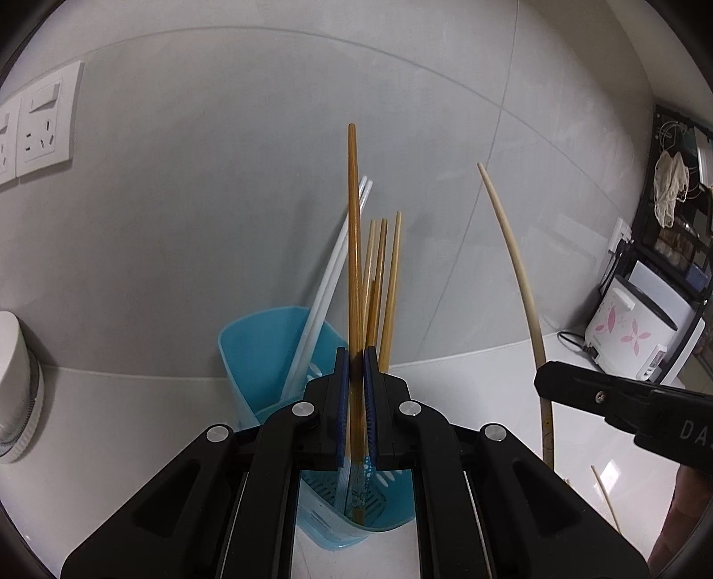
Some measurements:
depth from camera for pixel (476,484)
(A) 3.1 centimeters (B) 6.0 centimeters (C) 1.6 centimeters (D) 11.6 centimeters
B
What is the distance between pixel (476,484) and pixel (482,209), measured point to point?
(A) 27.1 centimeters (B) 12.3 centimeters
A
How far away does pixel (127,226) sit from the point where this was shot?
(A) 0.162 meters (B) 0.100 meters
A
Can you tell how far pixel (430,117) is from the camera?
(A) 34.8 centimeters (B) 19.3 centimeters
B
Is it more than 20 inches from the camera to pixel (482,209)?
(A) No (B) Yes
A
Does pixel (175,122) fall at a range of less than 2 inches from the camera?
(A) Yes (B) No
B
